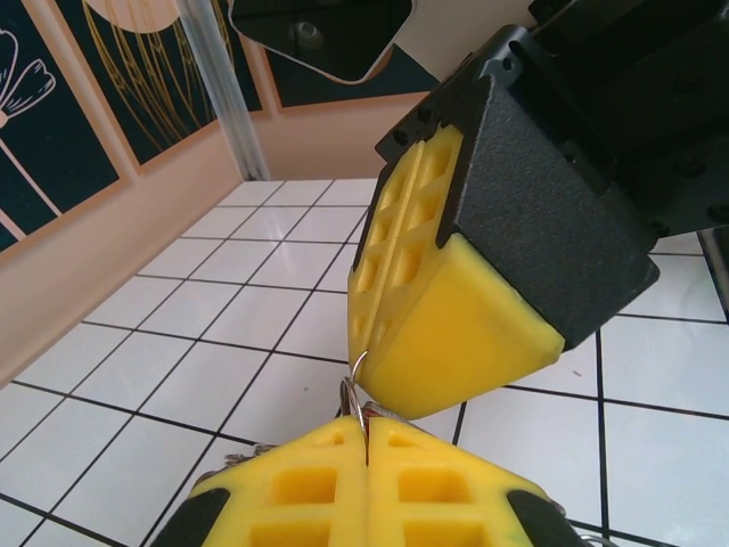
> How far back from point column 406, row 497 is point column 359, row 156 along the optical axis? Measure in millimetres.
753 mm, approximately.
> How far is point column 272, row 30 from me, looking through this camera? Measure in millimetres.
Maybe 121 mm.
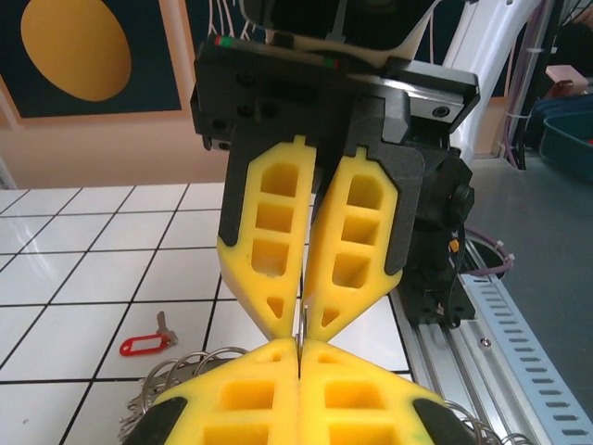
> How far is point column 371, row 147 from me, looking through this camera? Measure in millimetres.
Maybe 114 mm.
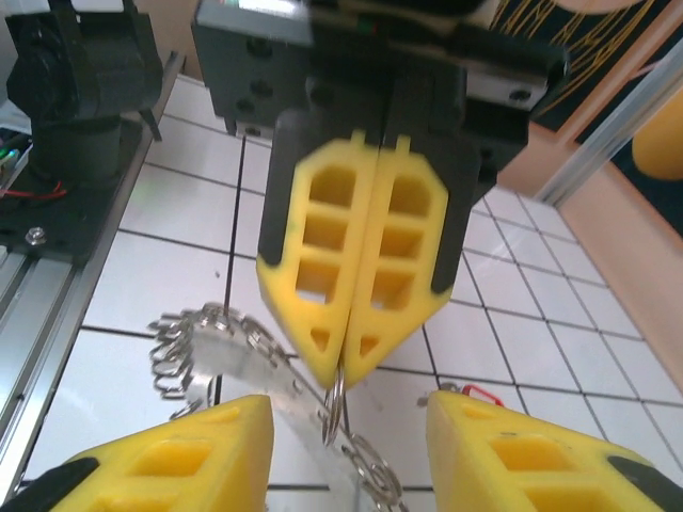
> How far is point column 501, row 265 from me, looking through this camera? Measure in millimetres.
Maybe 584 mm.
